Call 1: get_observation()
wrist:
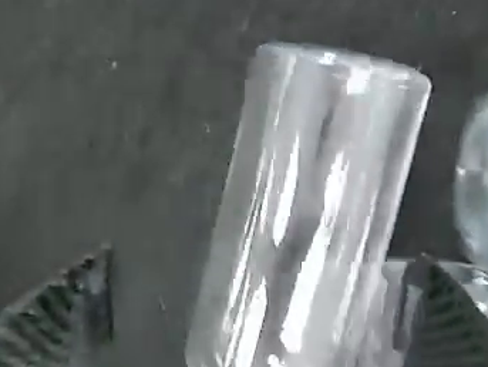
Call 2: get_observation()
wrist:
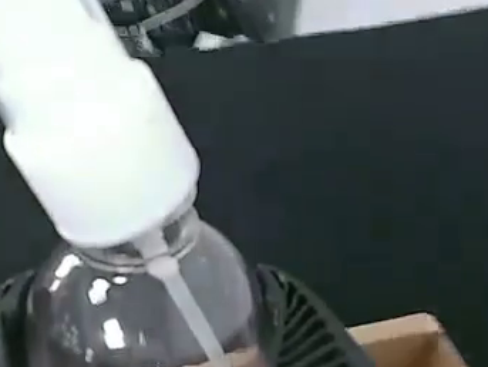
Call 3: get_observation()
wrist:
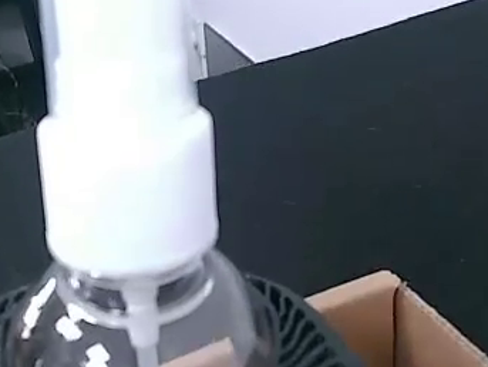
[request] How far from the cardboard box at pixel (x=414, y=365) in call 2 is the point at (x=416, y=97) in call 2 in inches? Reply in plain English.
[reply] Around 7.2 inches, point to point.
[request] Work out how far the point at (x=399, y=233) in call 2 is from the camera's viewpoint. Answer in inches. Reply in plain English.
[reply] Approximately 11.8 inches.
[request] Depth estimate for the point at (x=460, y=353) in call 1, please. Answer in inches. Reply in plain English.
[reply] It's roughly 4.0 inches from the lens.
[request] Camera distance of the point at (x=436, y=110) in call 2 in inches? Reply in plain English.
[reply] Maybe 13.7 inches.
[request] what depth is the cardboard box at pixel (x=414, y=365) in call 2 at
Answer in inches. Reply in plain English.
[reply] About 8.2 inches from the camera.
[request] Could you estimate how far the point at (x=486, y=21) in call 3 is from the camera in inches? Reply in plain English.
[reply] Its depth is about 13.3 inches.
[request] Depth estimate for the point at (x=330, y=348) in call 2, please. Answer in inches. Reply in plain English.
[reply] I'd estimate 4.2 inches.
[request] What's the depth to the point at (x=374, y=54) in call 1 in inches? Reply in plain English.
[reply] It's roughly 6.8 inches from the lens.
